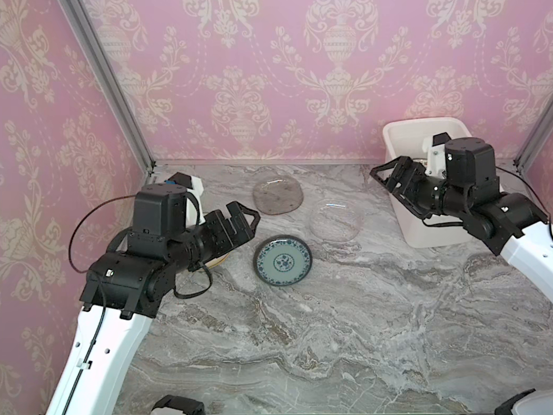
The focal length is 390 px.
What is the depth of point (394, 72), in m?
1.03
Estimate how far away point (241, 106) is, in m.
1.11
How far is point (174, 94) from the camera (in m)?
1.08
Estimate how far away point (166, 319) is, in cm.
91.6
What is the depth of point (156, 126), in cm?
116.9
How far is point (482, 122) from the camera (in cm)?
116.2
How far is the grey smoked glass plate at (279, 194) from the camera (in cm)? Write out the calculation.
Actual size ≈ 15.4 cm
Opposite edges: (253, 194), (305, 194)
Size in pixels = 305 − 253 = 52 px
Distance from the camera = focal length × actual size / size in pixels = 390 × 15.4 / 52 = 115.5 cm
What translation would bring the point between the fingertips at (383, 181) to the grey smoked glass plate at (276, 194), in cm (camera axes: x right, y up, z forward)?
-24.9, -2.1, 39.4
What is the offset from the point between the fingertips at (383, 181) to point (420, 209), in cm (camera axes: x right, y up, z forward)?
5.1, -5.3, -7.3
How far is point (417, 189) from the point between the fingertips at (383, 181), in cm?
10.8
